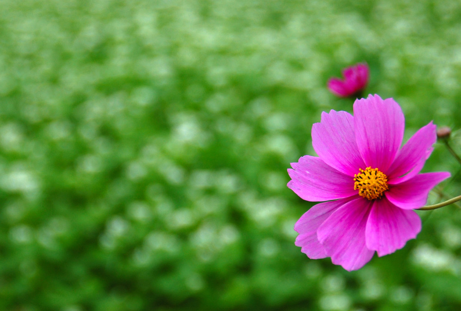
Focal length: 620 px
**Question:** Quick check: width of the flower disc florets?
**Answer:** 0.016 m

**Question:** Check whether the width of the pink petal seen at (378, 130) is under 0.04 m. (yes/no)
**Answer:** Yes

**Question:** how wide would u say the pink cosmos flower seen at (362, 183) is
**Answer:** 0.075 m

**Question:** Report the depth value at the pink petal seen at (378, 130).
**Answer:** 0.268 m

